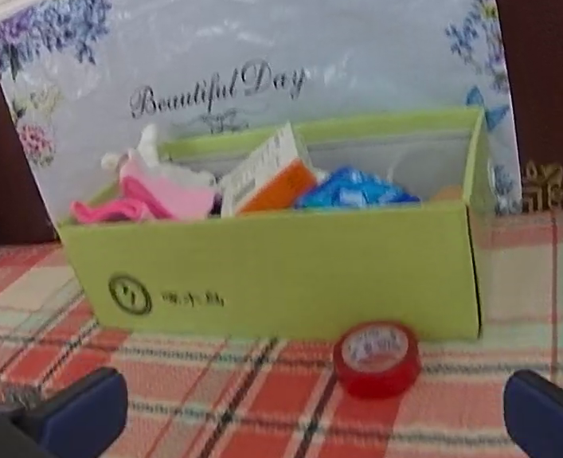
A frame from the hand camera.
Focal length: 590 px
Tell me how far it is between the green box near (x=279, y=270) and the red tape roll near (x=376, y=356). I need it in centimetres. Round it. -> roughly 8 centimetres
How far into the scene is the red tape roll near (x=376, y=356), counting from the camera? I need it in centimetres. Round it. -> Around 31 centimetres.
Less than 44 centimetres from the camera: is that where the green box near (x=279, y=270) is? Reply YES or NO. -> YES
Find the depth of the spot at (x=318, y=239). I need it in centimetres. Round it. -> It's roughly 32 centimetres from the lens.
Taking depth into account, what's the distance between the spot at (x=363, y=106) and the spot at (x=366, y=348)? I need it in centimetres. Round it. -> About 21 centimetres apart.
How far from the camera would you say the spot at (x=404, y=292) is? I need it in centimetres. Round it. -> It's roughly 32 centimetres from the lens.
Nearer to camera: the spot at (x=314, y=405), or the spot at (x=363, y=106)? -> The spot at (x=314, y=405), by the look of it.
What depth does the camera see the spot at (x=366, y=348) at? I need it in centimetres. Round it. -> About 32 centimetres from the camera.
